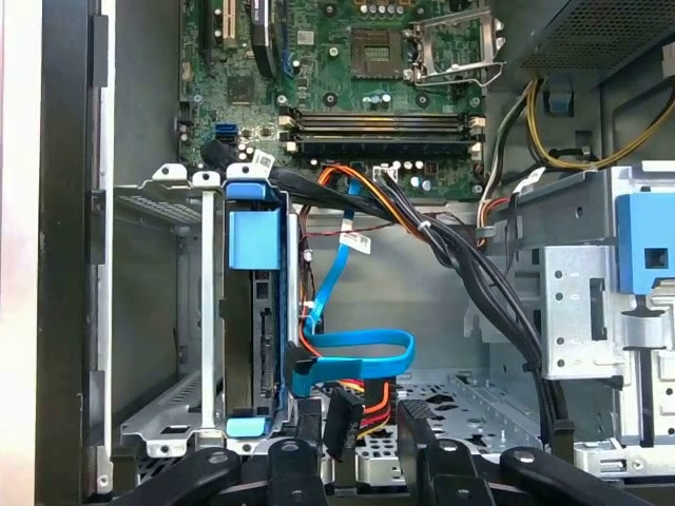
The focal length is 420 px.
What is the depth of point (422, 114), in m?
0.331
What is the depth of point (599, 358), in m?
0.189
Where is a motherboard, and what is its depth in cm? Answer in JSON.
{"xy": [301, 81], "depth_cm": 33.3}
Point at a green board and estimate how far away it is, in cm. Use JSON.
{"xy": [224, 90], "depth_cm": 33.1}
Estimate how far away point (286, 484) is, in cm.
9.9
